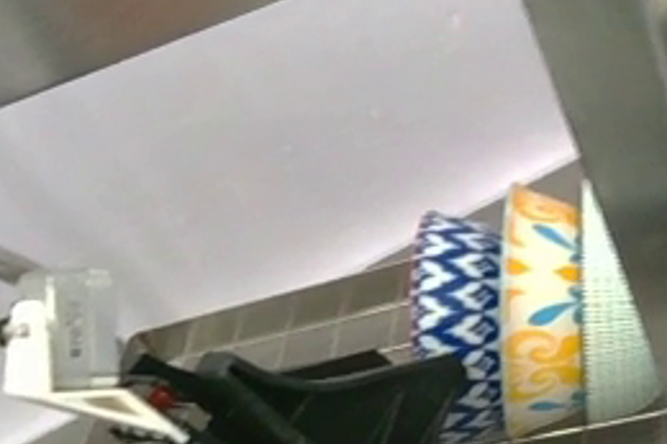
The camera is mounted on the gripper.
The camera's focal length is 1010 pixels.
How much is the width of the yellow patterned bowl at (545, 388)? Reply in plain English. Something like 33 mm.
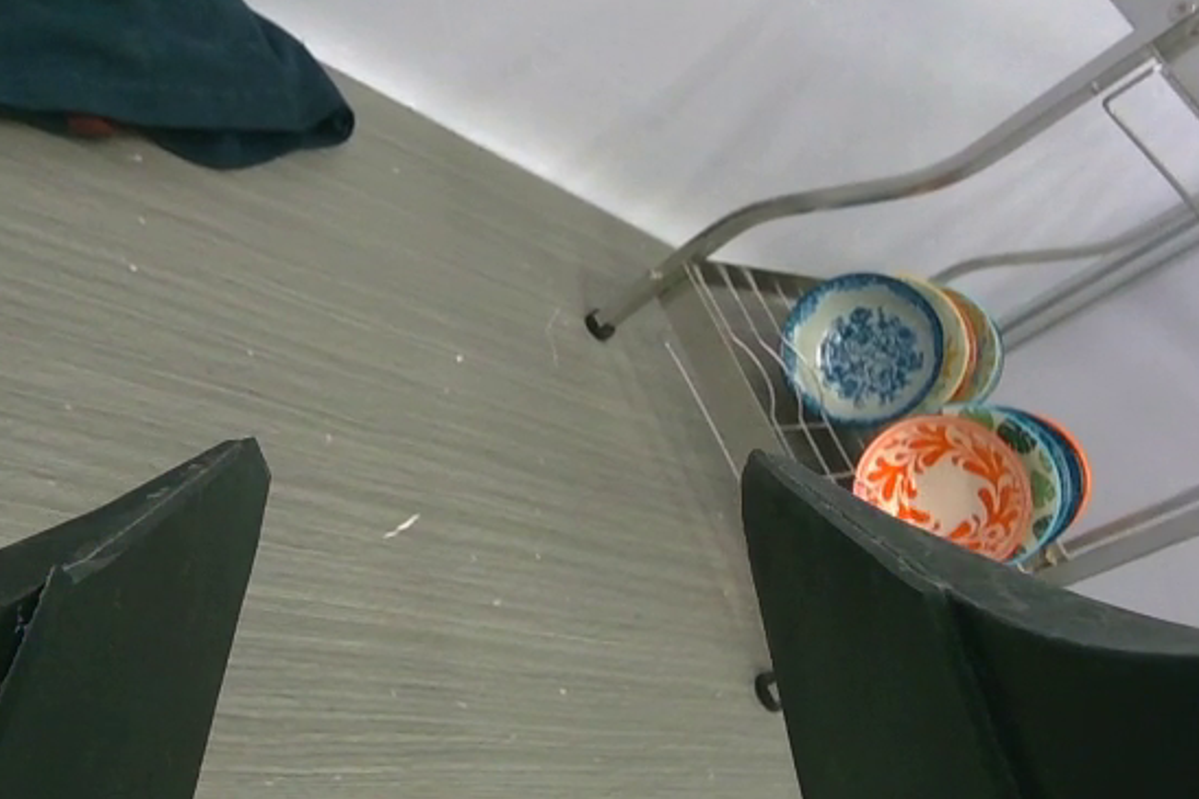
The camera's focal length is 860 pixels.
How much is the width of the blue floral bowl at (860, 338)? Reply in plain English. Something like 114 mm.
